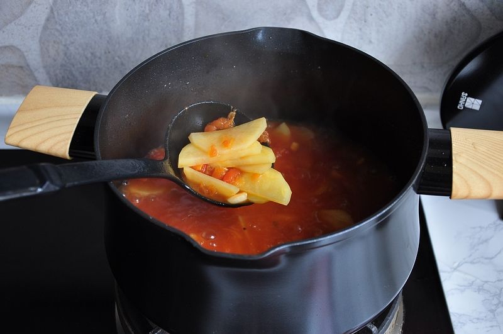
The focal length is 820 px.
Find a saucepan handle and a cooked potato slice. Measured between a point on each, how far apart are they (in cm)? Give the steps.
Saucepan handle: pixel (50, 119), depth ≈ 55.3 cm
Cooked potato slice: pixel (204, 158), depth ≈ 56.7 cm
Offset in the image plane ≈ 10.7 cm
Depth offset = 56.7 - 55.3 = 1.4 cm
Straight-line distance = sqrt(offset in the image plane^2 + depth offset^2) = sqrt(10.7^2 + 1.4^2) = 10.8 cm
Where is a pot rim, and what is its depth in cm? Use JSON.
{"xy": [297, 243], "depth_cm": 42.4}
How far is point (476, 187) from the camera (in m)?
0.514
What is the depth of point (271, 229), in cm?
55.2
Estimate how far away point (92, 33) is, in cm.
63.8
